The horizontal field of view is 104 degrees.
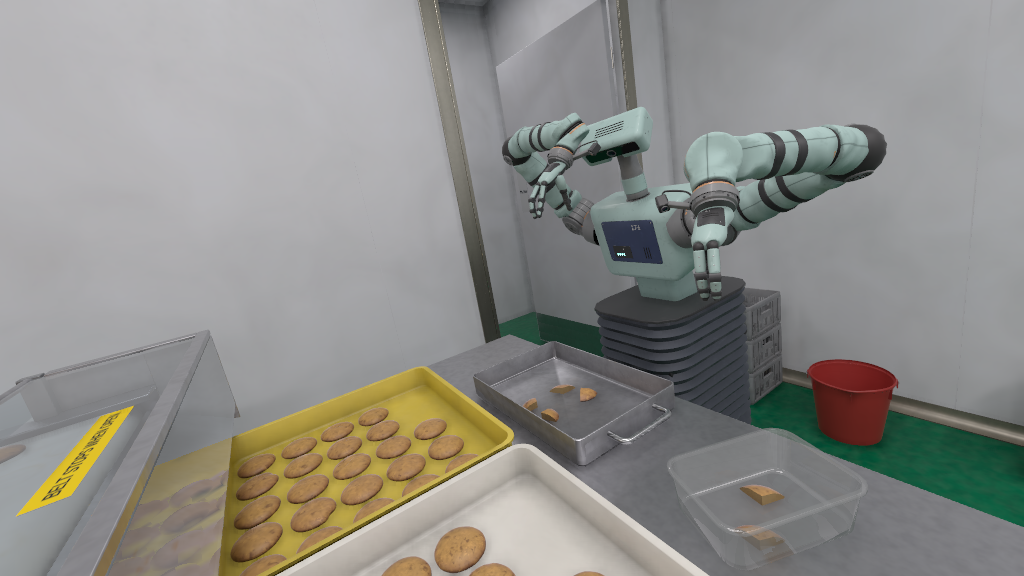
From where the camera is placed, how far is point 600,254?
8.240ft

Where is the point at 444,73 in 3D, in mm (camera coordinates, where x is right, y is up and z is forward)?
(-267, 847, 1598)

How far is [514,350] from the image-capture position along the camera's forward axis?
3.761 ft

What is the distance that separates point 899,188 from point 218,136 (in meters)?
2.47

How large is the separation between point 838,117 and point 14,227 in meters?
2.80

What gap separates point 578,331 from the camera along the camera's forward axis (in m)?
2.89

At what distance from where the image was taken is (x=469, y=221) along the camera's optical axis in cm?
172.3

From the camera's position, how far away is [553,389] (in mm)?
866

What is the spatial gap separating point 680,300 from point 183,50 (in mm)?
1633

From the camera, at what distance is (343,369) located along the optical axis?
1517 mm

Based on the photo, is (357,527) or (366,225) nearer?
(357,527)

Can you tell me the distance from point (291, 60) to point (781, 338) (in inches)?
96.47

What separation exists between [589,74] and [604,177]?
1.824ft

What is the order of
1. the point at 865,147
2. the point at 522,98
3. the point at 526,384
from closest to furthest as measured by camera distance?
the point at 865,147 < the point at 526,384 < the point at 522,98

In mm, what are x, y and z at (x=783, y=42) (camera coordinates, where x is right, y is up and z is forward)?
(1206, 1090, 1797)

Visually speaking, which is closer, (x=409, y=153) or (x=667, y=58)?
(x=409, y=153)

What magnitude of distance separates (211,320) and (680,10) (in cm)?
256.0

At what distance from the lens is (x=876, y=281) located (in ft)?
5.73

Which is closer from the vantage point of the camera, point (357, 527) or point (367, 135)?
point (357, 527)

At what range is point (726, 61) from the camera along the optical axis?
2010 millimetres

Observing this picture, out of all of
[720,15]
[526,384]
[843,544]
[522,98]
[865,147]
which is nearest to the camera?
[843,544]

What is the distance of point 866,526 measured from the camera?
45.9 cm

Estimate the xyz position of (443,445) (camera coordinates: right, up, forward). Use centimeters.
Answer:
(-12.2, -28.1, 72.2)
